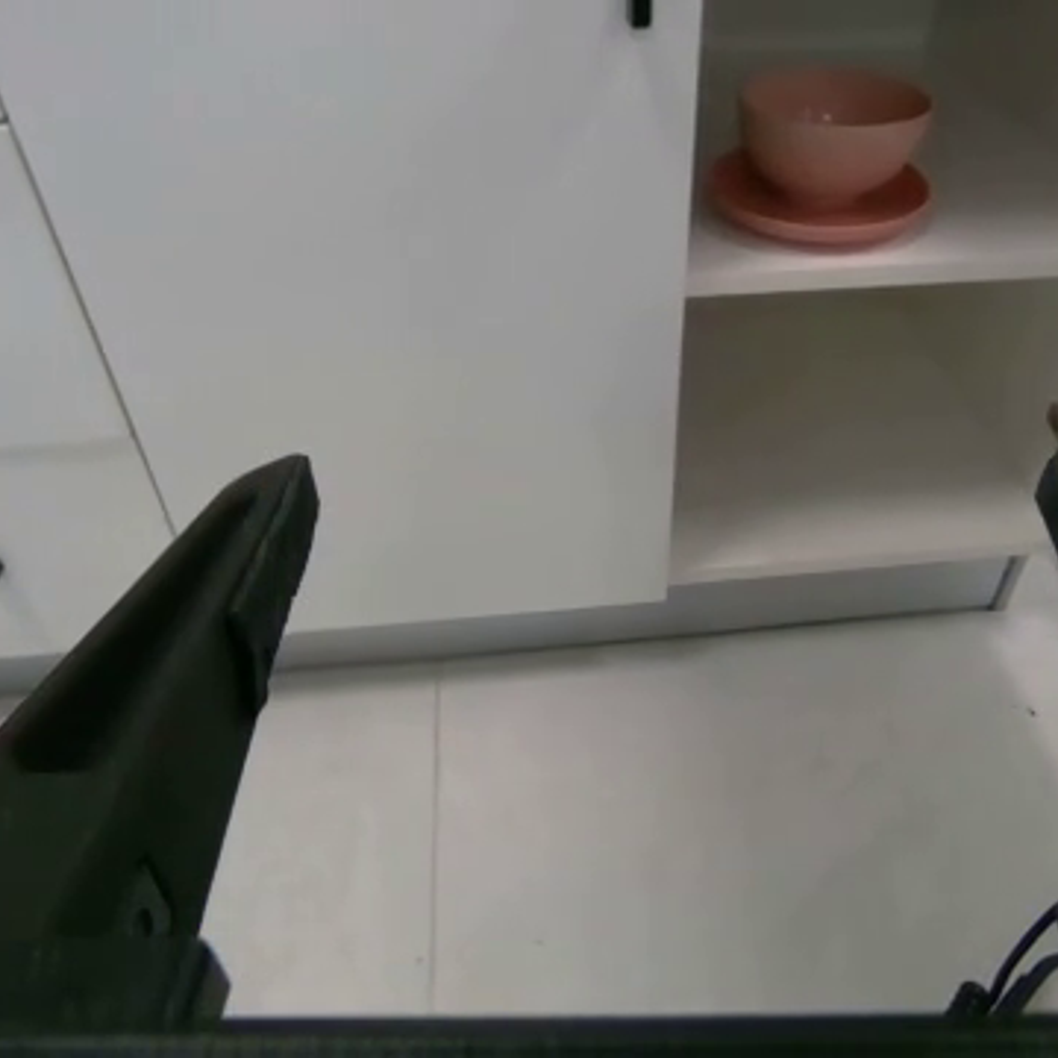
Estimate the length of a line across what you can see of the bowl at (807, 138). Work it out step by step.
Actual size ≈ 12.9 cm
Endpoints: (742, 138), (921, 138)
Apparent size = 921 - 742 = 179 px
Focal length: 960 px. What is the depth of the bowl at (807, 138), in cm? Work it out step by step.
Distance = focal length * actual size / apparent size = 960 * 12.9 / 179 = 69.2 cm
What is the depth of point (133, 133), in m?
0.538
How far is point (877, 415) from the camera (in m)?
0.990
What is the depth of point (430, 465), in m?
0.706
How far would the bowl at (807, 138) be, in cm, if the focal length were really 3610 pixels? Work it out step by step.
Distance = focal length * actual size / apparent size = 3610 * 12.9 / 179 = 260.2 cm
